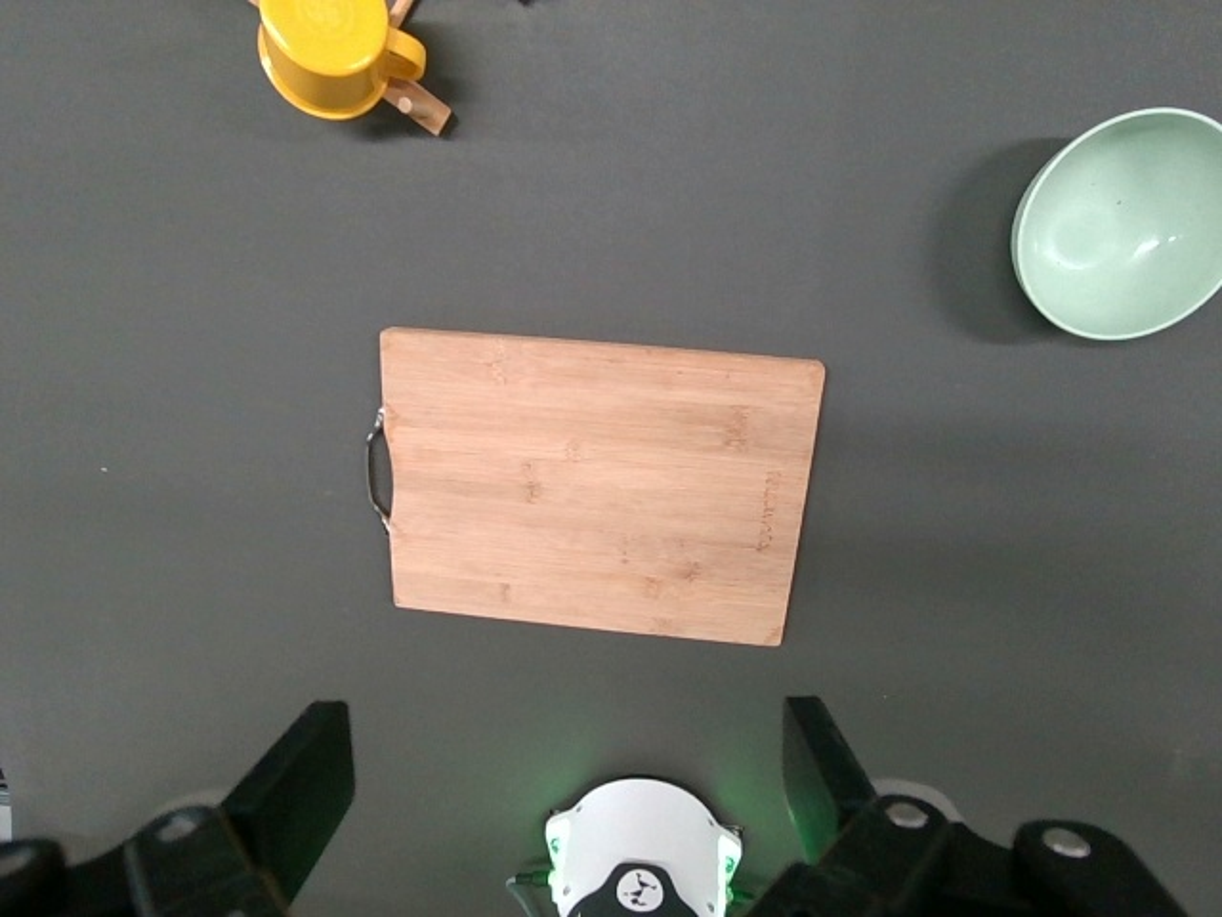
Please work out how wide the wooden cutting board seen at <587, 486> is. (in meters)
0.324
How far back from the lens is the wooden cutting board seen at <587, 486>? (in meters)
0.577
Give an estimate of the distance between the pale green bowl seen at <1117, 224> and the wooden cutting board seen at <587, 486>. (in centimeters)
40.9
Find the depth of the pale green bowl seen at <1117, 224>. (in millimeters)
490
